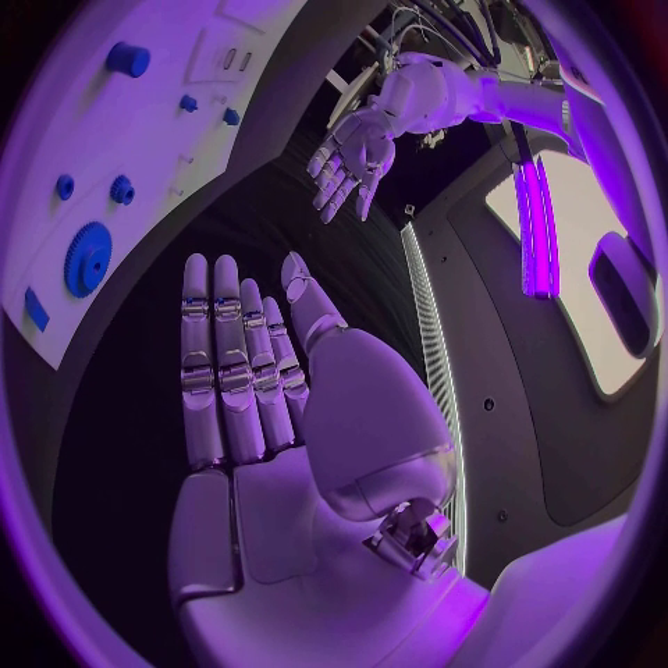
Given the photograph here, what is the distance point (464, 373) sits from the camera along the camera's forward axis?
49.08 inches

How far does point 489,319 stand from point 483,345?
19.5 centimetres

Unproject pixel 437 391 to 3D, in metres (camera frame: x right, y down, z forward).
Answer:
(0.847, 0.359, 1.289)

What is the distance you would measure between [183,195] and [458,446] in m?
1.57

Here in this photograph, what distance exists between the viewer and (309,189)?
1.31 meters

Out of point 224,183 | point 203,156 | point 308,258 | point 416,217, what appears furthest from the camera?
point 416,217

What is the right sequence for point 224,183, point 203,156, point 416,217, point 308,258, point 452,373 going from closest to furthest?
point 203,156 < point 224,183 < point 308,258 < point 452,373 < point 416,217

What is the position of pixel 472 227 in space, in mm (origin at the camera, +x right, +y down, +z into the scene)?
(1624, -965, 1621)

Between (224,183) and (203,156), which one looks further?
(224,183)

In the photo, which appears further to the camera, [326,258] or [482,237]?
[482,237]

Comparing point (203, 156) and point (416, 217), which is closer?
point (203, 156)

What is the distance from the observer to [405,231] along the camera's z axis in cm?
266.6

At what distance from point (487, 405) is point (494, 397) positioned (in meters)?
0.07

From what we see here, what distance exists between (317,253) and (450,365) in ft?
4.19

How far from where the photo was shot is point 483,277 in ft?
4.45

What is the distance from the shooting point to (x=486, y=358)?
3.724 feet

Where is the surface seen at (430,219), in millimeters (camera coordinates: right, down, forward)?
(1479, -1335, 2294)

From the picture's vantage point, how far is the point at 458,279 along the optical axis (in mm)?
1607

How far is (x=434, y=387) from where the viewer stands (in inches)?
52.06

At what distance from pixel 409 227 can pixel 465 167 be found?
1.21 m

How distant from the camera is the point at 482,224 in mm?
1513

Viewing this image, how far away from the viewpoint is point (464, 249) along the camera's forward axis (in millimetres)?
1646

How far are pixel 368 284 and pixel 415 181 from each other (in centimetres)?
212.6
